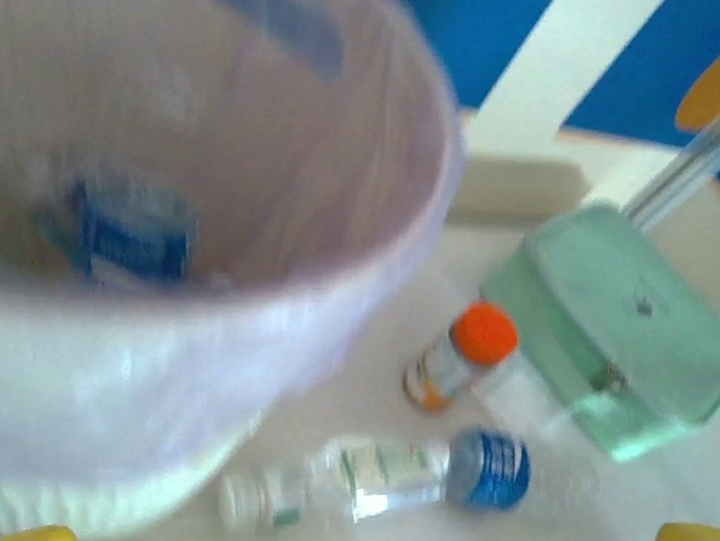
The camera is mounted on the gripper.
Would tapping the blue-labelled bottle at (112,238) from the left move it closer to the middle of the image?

yes

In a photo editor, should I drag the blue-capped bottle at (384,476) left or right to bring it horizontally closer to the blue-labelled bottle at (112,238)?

left

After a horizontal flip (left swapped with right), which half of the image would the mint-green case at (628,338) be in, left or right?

left

